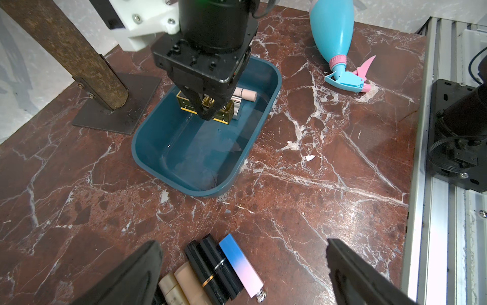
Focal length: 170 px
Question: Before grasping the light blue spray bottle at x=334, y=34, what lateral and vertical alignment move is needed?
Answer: right 18.5 cm and up 13.0 cm

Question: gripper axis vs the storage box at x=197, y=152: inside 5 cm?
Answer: no

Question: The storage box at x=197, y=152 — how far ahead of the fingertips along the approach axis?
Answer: 20.8 cm

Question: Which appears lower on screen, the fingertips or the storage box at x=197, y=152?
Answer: the fingertips

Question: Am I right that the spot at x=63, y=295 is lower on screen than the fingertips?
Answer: yes

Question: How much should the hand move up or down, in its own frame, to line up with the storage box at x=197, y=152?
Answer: down 5.2 cm

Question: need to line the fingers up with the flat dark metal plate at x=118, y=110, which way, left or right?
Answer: left

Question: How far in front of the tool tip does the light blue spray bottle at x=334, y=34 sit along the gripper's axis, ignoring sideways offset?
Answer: 34.2 cm

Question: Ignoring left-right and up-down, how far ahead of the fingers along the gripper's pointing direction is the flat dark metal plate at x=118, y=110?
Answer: 29.2 cm

